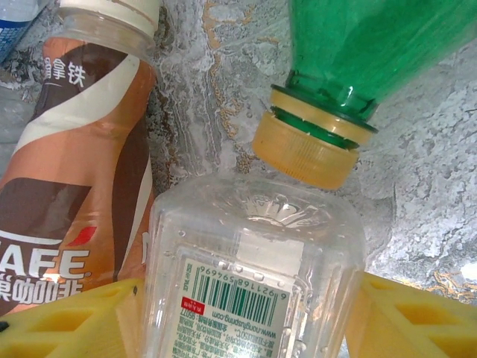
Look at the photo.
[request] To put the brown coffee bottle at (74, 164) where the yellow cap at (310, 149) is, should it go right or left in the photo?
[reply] right
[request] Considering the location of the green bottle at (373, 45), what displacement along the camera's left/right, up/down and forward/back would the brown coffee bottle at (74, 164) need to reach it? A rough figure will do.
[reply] right: 8 centimetres, up: 3 centimetres and back: 3 centimetres
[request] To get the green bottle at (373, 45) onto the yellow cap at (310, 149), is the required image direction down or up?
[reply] down
